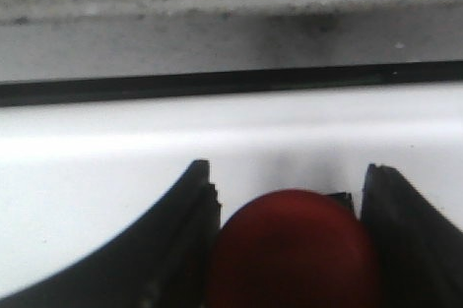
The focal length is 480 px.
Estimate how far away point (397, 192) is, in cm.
10.4
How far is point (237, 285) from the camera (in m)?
0.10
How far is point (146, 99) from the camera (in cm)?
18.9
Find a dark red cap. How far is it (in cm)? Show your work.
Pixel: (292, 267)
Edges: (209, 268), (376, 268)
Size in pixels = 376 - 209 = 167 px
Actual size ~ 3.5 cm
Depth = focal length * actual size / size in pixels = 480 * 3.5 / 167 = 10.1 cm
